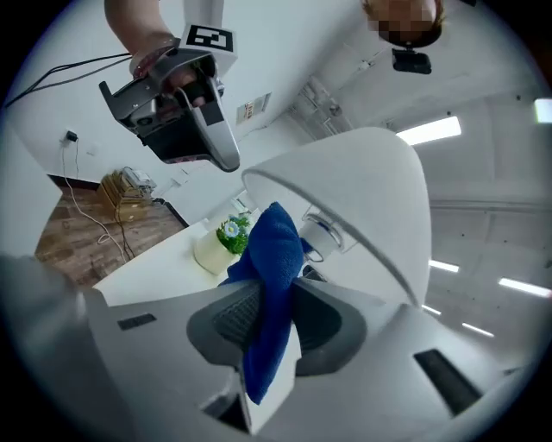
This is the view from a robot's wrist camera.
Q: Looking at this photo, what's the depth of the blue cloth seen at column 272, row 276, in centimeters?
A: It's 9 centimetres away.
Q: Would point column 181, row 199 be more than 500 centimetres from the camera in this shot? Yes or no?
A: no
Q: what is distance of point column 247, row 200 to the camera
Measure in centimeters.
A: The depth is 234 centimetres.
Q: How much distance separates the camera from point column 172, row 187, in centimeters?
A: Roughly 188 centimetres from the viewpoint.
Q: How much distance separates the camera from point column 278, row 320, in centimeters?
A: It's 8 centimetres away.
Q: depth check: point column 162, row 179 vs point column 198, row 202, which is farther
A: The more distant is point column 198, row 202.
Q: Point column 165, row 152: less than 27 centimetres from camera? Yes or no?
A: yes
